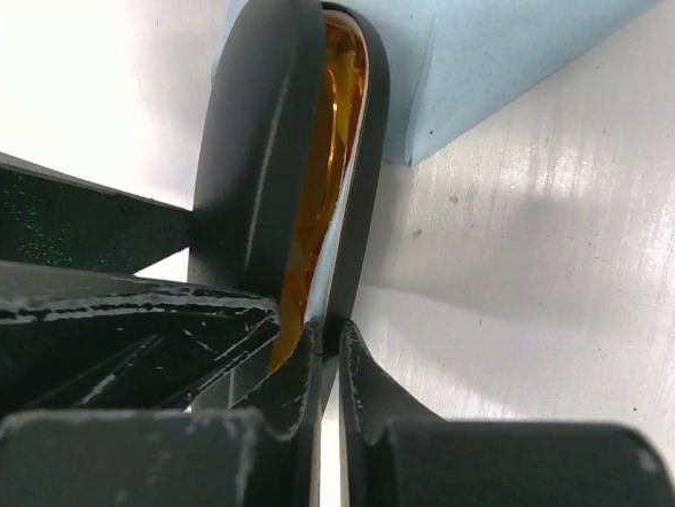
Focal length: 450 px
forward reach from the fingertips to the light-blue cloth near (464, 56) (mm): 51
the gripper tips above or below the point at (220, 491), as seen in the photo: above
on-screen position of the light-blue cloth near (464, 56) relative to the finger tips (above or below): above
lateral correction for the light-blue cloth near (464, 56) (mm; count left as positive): -38
